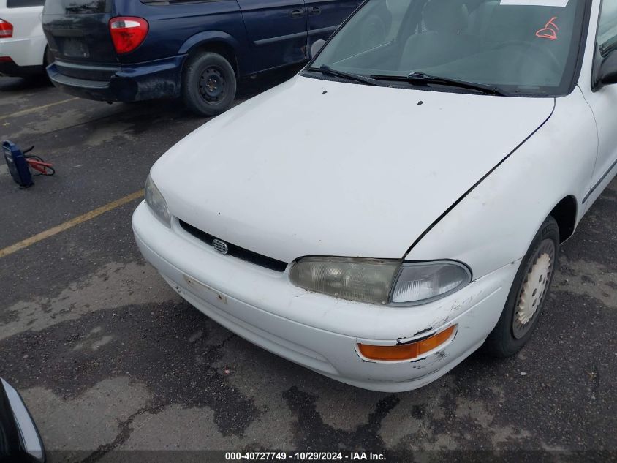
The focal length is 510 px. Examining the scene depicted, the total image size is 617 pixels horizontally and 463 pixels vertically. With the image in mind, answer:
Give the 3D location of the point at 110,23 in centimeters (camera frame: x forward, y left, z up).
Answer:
(481, 187, 198)

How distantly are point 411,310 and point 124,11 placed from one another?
442cm

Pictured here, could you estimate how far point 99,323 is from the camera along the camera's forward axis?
109 inches

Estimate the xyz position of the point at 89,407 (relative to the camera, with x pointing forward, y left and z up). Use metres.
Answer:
(2.27, 0.98, -0.79)

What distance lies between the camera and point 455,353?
1.85 meters

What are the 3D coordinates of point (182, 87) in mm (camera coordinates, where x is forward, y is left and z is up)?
(5427, 1348, 1539)

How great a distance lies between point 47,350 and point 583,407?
8.33 feet

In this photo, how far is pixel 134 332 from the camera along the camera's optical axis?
2688 millimetres

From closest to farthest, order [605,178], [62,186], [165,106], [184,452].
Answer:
1. [184,452]
2. [605,178]
3. [62,186]
4. [165,106]

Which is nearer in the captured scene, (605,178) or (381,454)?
(381,454)

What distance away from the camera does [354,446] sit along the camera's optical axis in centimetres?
203

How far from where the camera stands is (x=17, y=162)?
428 cm

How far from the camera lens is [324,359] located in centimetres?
184

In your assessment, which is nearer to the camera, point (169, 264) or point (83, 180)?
point (169, 264)

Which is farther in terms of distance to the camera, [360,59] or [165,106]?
[165,106]

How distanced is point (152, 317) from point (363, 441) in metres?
1.35

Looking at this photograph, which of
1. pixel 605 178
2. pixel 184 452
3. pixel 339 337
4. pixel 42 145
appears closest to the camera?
pixel 339 337

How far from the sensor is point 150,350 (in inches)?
101

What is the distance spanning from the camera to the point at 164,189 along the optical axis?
2.31 meters

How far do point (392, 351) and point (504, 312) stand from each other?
0.62 metres

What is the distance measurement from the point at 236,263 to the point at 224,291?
119mm

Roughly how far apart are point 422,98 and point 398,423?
1.48 m

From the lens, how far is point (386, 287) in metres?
1.72
